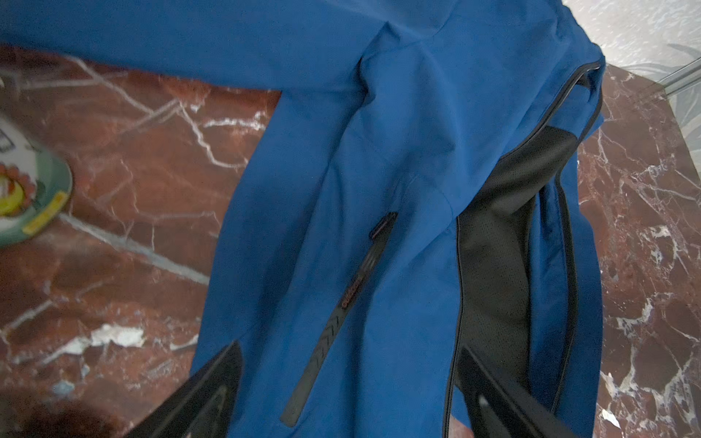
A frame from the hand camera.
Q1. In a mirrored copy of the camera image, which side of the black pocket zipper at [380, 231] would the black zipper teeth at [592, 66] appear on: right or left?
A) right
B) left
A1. B)

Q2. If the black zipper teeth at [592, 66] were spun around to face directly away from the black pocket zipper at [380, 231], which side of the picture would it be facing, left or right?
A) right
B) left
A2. A)

